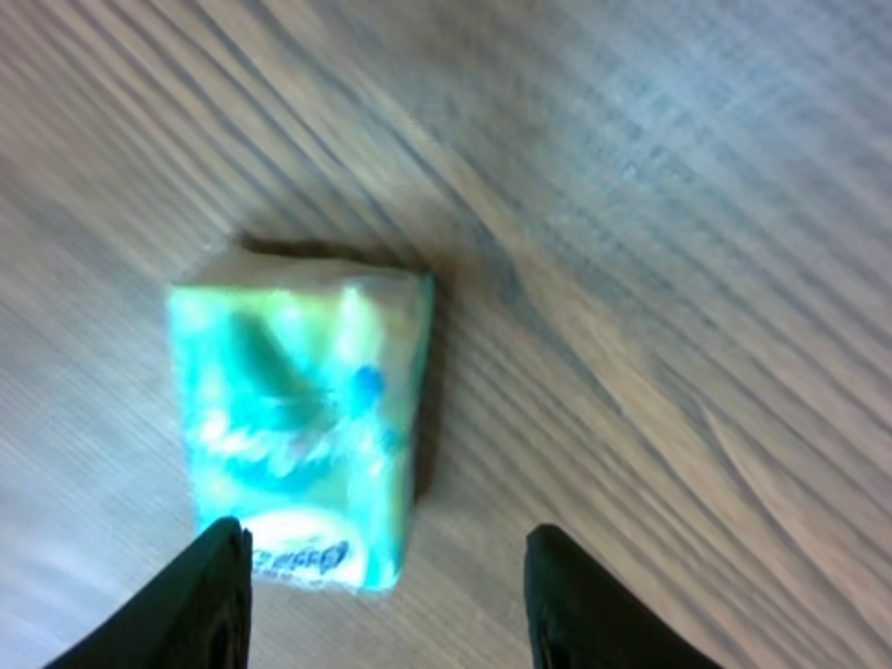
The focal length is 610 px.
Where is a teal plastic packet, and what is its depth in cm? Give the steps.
Pixel: (300, 333)
Endpoints: (180, 408), (411, 433)
Apparent size = √((411 - 180)² + (433 - 408)²) = 232 px
True size ≈ 4.8 cm
Depth = focal length · true size / apparent size = 610 · 4.8 / 232 = 12.6 cm
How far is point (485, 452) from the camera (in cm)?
15.2
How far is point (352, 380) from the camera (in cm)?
11.9
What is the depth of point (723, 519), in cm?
15.0
